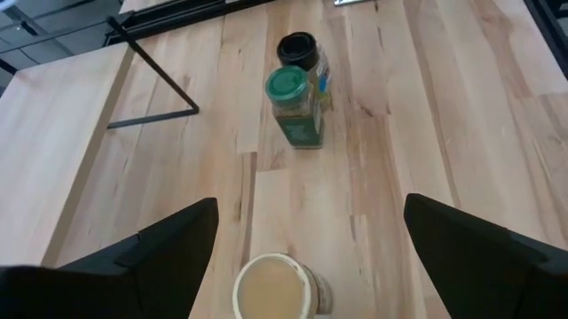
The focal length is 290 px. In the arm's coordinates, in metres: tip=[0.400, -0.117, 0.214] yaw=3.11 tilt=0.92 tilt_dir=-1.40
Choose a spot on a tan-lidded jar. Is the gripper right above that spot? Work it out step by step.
Tan-lidded jar: pixel (279, 291)
Going straight down, the gripper lands at: (353, 288)
Error right in the picture ≈ -0.045 m
Error up in the picture ≈ -0.013 m
Picture right, in the arm's axes = (cos(yaw), sin(yaw)) = (cos(3.11), sin(3.11)) = (-1.000, 0.032)
Picture up, in the arm's axes = (-sin(yaw), cos(yaw)) = (-0.032, -1.000)
Move = error right · picture right + error up · picture up = -0.045 · (-1.000, 0.032) + (-0.013) · (-0.032, -1.000) = (0.045, 0.012) m
Target = tip + move = (0.400, -0.117) + (0.045, 0.012) = (0.445, -0.105) m
Length of the move = √(0.045² + 0.012²) = 0.047 m
Lined up (within 0.02 m)? 0.047 ≥ 0.02, so no
